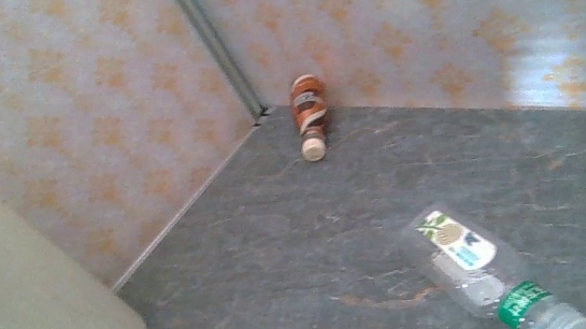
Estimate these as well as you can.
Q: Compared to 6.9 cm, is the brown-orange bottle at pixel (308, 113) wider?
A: No
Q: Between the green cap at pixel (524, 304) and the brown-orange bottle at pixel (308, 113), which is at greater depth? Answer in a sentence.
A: Ranking the green cap at pixel (524, 304) and the brown-orange bottle at pixel (308, 113) by depth, the farther comes out as the brown-orange bottle.
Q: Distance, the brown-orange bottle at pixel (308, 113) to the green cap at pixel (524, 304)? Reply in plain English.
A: Straight-line distance, the brown-orange bottle at pixel (308, 113) to the green cap at pixel (524, 304): 43.5 cm.
